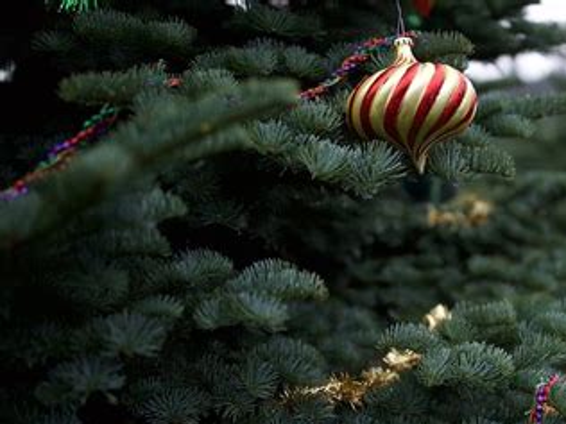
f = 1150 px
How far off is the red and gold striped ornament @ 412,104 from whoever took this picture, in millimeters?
710 mm

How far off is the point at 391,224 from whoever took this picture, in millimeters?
976 mm

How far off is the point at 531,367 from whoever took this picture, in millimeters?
742 mm

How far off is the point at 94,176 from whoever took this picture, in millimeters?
586 mm

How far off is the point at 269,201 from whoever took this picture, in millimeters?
785 mm

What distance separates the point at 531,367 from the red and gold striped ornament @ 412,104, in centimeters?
18.5 cm

